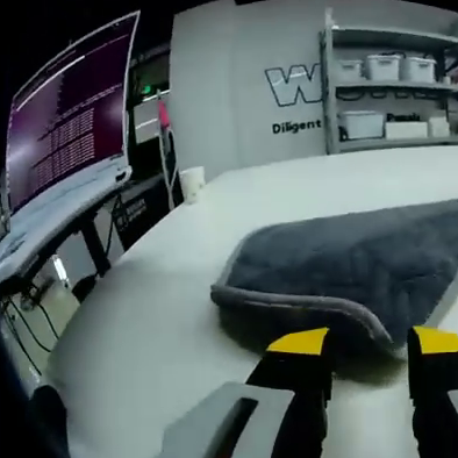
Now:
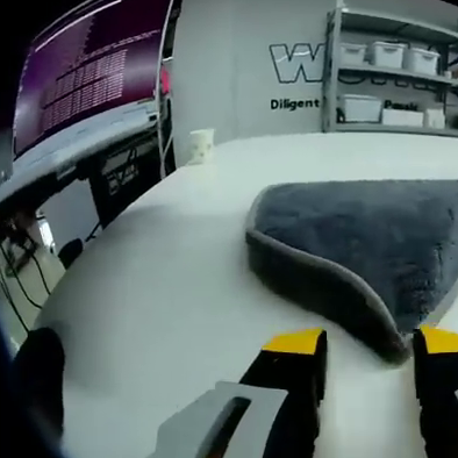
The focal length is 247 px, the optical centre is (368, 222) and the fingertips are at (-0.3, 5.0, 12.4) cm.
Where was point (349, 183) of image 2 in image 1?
[334, 217]
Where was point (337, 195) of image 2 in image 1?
[322, 232]
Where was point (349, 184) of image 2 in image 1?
[334, 219]
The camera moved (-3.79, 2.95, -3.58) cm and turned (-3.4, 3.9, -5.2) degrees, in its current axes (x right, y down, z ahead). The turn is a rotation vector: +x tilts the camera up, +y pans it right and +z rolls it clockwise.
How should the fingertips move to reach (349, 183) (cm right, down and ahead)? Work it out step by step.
Match in image 1: (334, 217)
Lens distortion: small
Corrected for the turn = (334, 217) rotated by (3.4, -3.9, 5.2) degrees = (318, 198)
Disparity in x = 318 - 349 = -31 px
Pixels from centre = 318 - 368 = -50 px
Depth = (focal length * move right - pixels from centre * move ahead) / disparity = (247 * (-3.79) - (-50) * (-3.58)) / (-31) = (-936.13 - 179) / (-31) = -1115.13 / (-31) = 36.0 cm
Right of the camera: about -2.9 cm
Down from the camera: about -5.8 cm
From the fingertips = (right, down, depth) - fingertips = (-2.9, -5.8, 36.0) - (-0.3, 5.0, 12.4) = (-2.6, -10.8, 23.6) cm
Between the fingers? no
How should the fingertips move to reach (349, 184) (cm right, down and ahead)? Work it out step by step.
Match in image 1: (334, 219)
Lens distortion: small
Corrected for the turn = (334, 219) rotated by (3.4, -3.9, 5.2) degrees = (318, 200)
Disparity in x = 318 - 349 = -31 px
Pixels from centre = 318 - 368 = -50 px
Depth = (focal length * move right - pixels from centre * move ahead) / disparity = (247 * (-3.79) - (-50) * (-3.58)) / (-31) = (-936.13 - 179) / (-31) = -1115.13 / (-31) = 36.0 cm
Right of the camera = (x - centre x) * depth / focal length = (349 - 368) * 36.0 / 247 = -2.8 cm
Down from the camera = (y - centre y) * depth / focal length = (184 - 222) * 36.0 / 247 = -5.5 cm
From the fingertips = (right, down, depth) - fingertips = (-2.8, -5.5, 36.0) - (-0.3, 5.0, 12.4) = (-2.5, -10.5, 23.6) cm
Between the fingers? no
